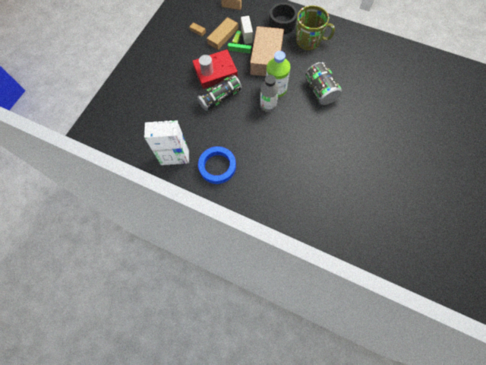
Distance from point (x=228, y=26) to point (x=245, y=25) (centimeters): 6.7
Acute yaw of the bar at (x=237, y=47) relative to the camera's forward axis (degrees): 76
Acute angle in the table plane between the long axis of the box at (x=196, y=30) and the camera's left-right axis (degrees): 33
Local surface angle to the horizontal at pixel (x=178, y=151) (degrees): 90
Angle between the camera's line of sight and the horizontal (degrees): 69
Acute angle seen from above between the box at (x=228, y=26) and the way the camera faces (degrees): 40
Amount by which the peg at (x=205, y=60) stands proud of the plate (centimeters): 5.2
